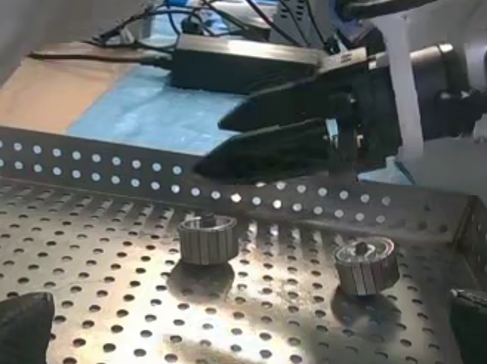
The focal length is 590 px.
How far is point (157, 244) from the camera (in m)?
0.368
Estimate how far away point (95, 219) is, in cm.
39.3
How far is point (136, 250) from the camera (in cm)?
35.8
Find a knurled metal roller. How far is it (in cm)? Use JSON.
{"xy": [366, 262], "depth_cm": 32.7}
